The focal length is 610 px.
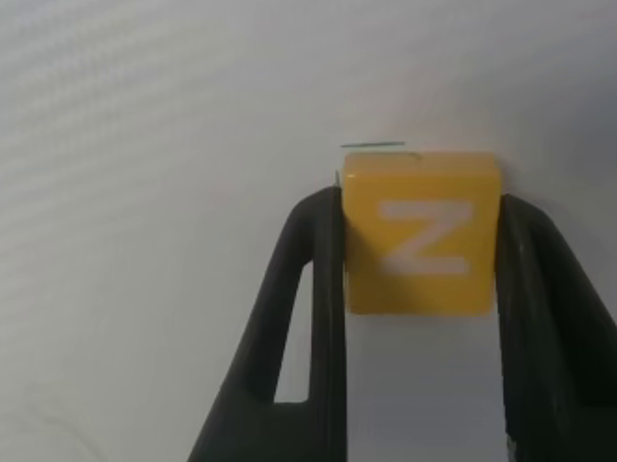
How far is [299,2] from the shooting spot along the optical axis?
4.45 inches

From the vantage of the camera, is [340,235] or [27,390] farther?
[27,390]

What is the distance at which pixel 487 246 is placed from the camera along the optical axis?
0.373 ft

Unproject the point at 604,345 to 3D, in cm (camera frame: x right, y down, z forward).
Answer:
(4.3, 1.7, 8.4)

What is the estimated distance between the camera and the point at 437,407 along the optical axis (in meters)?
0.144

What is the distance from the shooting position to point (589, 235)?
0.407 ft

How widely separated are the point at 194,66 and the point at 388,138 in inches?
1.57

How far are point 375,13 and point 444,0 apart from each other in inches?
0.51

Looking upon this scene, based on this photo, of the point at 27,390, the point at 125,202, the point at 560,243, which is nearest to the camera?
the point at 560,243

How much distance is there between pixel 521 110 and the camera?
0.116 metres

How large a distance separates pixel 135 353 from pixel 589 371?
102mm

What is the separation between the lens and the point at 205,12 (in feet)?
0.379

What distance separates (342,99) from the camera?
0.390 feet

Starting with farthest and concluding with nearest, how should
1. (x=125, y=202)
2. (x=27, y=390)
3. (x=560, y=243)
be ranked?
(x=27, y=390)
(x=125, y=202)
(x=560, y=243)

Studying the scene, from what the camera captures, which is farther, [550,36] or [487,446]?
[487,446]

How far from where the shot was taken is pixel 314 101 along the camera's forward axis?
0.119 m

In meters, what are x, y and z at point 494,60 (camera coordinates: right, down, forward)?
(0.036, -0.033, 0.113)

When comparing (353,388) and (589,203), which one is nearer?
(589,203)

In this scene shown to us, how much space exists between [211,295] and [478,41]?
78 millimetres

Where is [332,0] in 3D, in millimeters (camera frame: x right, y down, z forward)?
(5, -42, 112)

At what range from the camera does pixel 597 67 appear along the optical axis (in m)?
0.111

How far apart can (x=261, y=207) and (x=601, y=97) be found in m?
0.072
